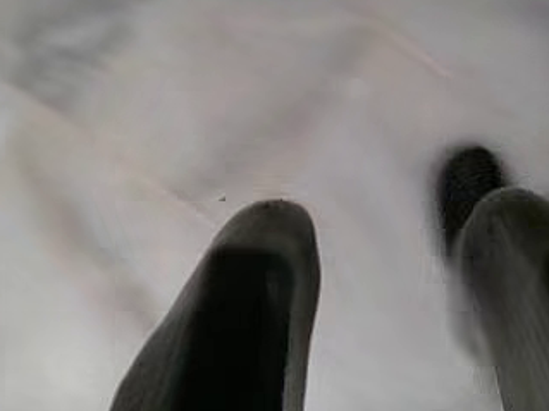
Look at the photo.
In this picture, how far from the camera is the spot at (295, 224)? About 82 millimeters from the camera.
In this picture, how far from the camera is the spot at (250, 155)? About 681 millimeters from the camera.
In this picture, how far from the camera is the spot at (109, 57)? About 724 millimeters from the camera.
In this picture, how far from the camera is the spot at (109, 329)? About 751 millimeters from the camera.
